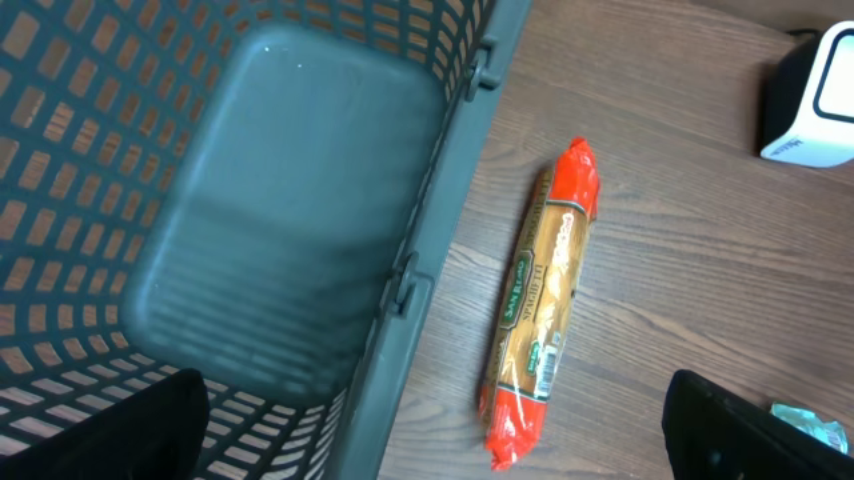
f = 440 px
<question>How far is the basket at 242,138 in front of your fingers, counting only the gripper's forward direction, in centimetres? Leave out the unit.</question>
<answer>37.1</answer>
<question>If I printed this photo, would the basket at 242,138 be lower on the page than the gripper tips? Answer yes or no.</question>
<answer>no</answer>
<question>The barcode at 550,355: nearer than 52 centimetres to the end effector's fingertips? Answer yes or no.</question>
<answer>yes</answer>
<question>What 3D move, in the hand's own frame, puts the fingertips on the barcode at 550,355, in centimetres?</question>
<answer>right: 10.9, down: 19.2 and forward: 23.4</answer>
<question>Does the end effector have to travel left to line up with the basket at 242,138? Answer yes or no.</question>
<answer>yes</answer>
